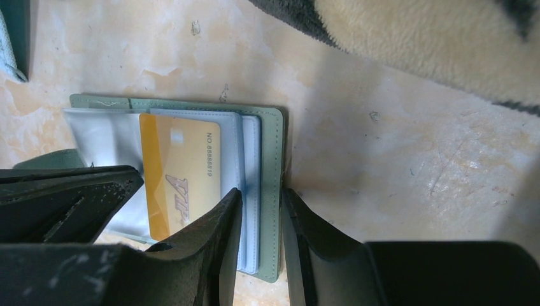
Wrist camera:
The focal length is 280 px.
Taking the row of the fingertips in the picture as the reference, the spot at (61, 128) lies above it.
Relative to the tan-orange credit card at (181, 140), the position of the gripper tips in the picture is lower.
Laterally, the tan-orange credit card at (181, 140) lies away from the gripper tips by 5 cm to the left.
